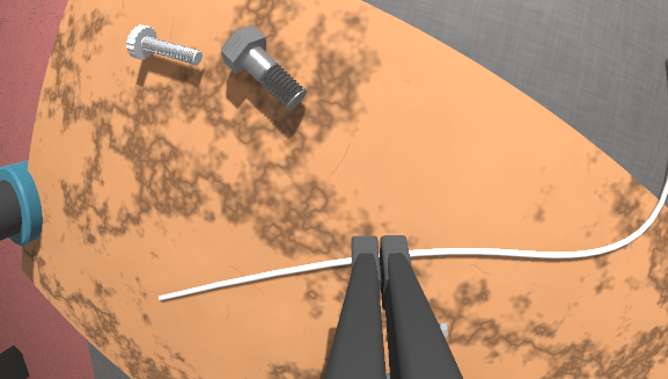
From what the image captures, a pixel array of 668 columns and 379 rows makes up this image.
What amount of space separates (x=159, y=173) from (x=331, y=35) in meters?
0.158

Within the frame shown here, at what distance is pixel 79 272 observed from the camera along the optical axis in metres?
0.304

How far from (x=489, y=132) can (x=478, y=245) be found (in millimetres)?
68

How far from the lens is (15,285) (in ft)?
4.634

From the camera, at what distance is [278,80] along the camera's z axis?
19.8cm

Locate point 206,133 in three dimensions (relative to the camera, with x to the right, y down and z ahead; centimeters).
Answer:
(-8.6, -3.7, 23.6)

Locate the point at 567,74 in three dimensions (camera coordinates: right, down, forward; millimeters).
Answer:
(136, -67, 177)

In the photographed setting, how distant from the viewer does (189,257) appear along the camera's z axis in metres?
0.262

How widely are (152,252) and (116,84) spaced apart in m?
0.136

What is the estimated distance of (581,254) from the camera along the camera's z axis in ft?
0.631

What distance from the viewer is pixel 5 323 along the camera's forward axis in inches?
62.55

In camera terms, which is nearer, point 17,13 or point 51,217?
point 51,217

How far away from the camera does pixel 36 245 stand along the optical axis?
1.043ft

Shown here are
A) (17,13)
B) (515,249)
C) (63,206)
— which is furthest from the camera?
(17,13)

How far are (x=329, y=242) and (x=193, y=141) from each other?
0.115m

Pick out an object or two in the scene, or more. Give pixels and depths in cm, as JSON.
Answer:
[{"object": "bolt", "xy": [261, 65], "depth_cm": 19.6}]

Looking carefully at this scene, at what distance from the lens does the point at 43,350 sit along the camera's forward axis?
1.486 m

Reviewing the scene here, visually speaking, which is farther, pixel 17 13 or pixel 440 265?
pixel 17 13
